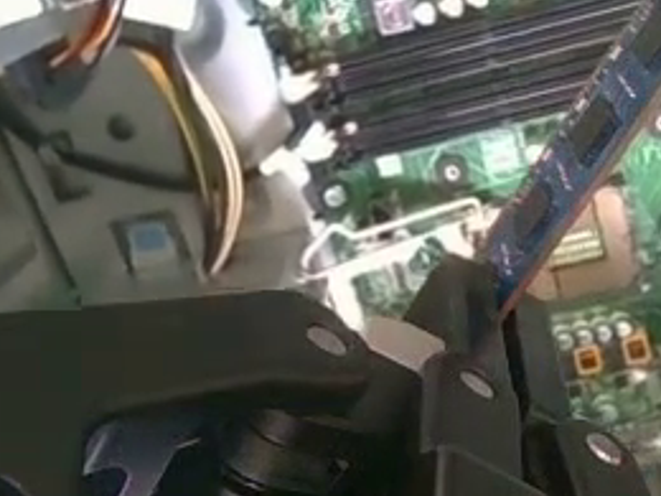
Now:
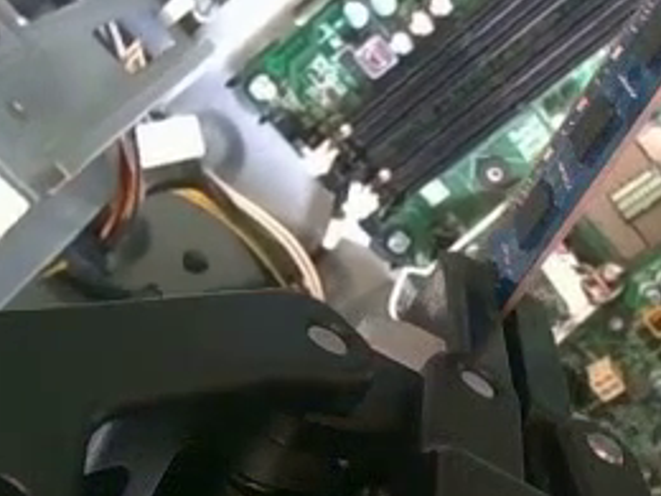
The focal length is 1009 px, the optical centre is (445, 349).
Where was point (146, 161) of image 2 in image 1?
[128, 11]
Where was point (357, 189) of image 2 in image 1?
[318, 130]
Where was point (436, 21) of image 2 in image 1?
[466, 9]
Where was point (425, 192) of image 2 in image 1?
[381, 161]
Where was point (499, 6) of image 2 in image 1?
[529, 22]
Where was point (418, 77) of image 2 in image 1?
[424, 52]
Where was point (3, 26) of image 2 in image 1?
out of view
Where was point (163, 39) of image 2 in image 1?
out of view
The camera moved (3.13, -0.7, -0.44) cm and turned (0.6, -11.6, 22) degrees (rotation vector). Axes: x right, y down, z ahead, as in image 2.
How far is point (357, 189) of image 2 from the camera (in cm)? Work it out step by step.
Same point in image 1: (318, 130)
Lens distortion: small
With the camera's turn undone = (318, 130) rotated by (-0.6, 11.6, -22) degrees = (448, 168)
Shift in x = 448 - 357 = 91 px
Pixels from centre = 448 - 445 = 3 px
Depth = (focal length * move right - pixels from centre * move ahead) / shift = (1009 * 3.13 - 3 * (-0.44)) / 91 = (3158.17 - (-1.32)) / 91 = 3159.49 / 91 = 34.7 cm
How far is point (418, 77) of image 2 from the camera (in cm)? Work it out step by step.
Same point in image 1: (424, 52)
Lens distortion: small
With the camera's turn undone = (424, 52) rotated by (-0.6, 11.6, -22) degrees = (516, 52)
Shift in x = 516 - 418 = 98 px
Pixels from centre = 516 - 445 = 71 px
Depth = (focal length * move right - pixels from centre * move ahead) / shift = (1009 * 3.13 - 71 * (-0.44)) / 98 = (3158.17 - (-31.24)) / 98 = 3189.41 / 98 = 32.5 cm
